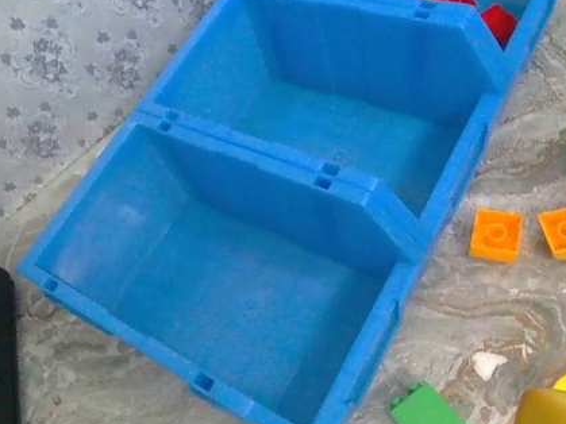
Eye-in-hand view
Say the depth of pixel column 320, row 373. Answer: approximately 39.2 cm
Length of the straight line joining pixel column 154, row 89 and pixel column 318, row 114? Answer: approximately 16.3 cm
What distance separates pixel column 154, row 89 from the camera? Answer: approximately 41.9 cm
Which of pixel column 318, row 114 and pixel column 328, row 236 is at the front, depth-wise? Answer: pixel column 328, row 236
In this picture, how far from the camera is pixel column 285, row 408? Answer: approximately 38.5 cm
